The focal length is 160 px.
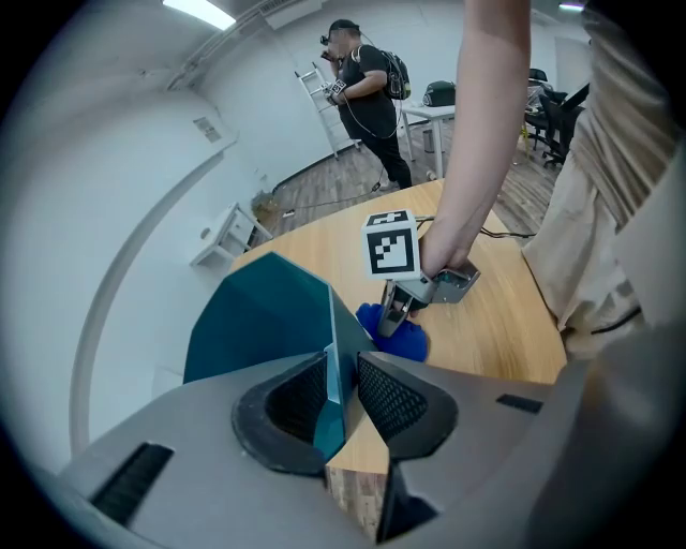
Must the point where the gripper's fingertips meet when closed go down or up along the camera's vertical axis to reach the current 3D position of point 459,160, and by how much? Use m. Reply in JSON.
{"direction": "up", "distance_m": 0.177}

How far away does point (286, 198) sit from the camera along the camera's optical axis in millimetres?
2976

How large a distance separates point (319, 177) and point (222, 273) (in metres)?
2.437

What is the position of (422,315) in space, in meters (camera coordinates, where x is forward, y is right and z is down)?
(0.355, 0.183, 0.098)

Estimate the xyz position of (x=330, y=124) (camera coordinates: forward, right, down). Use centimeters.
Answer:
(263.2, -28.9, -306.5)

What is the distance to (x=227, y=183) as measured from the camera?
231.5 cm

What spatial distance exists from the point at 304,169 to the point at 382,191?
8.007ft

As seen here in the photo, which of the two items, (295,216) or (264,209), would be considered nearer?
(295,216)

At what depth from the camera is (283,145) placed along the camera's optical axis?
2831 mm

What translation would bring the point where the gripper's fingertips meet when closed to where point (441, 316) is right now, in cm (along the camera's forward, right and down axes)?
(22.6, 21.3, 4.5)

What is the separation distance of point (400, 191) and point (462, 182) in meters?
0.518

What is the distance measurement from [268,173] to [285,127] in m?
1.131

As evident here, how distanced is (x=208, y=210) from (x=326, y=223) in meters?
2.435

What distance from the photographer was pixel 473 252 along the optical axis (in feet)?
1.215

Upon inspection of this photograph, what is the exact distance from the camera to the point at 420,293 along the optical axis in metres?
0.188

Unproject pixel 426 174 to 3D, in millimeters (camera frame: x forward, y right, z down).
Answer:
(1769, 1043, -1285)

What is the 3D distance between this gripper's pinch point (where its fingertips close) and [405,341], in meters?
0.190

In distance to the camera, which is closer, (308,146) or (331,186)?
(331,186)

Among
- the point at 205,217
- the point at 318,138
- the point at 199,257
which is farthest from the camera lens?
the point at 318,138

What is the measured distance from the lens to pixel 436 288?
198mm

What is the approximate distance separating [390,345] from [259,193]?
3.660 metres

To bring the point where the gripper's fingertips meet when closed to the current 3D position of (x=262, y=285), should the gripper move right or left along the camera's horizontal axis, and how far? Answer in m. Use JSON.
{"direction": "left", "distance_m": 0.106}

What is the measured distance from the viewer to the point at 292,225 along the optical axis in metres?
2.346

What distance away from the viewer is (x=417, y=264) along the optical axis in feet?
0.579

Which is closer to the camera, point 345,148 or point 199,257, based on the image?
point 199,257

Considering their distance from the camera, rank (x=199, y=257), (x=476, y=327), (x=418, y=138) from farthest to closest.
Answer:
(x=418, y=138)
(x=199, y=257)
(x=476, y=327)

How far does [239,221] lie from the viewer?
2.451 meters
